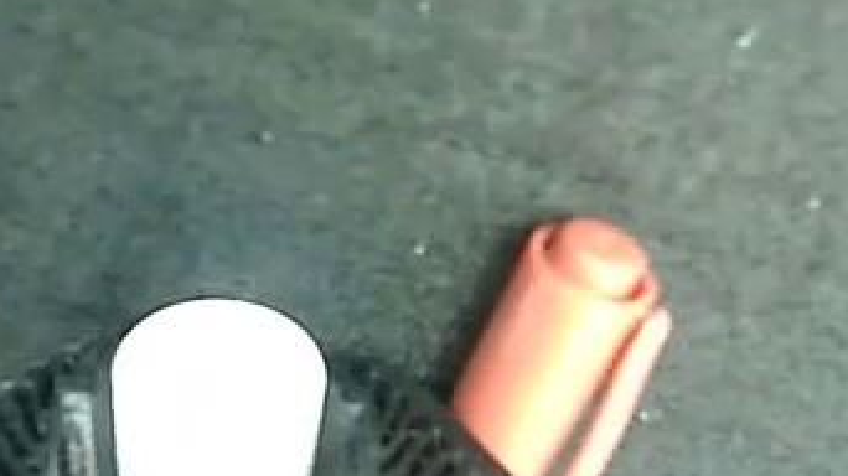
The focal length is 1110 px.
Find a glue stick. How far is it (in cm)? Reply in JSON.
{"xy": [219, 378], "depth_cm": 11.7}
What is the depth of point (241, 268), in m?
0.130
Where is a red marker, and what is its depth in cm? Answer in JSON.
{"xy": [578, 328], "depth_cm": 12.2}
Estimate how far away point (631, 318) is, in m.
0.123
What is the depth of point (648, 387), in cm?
13.4
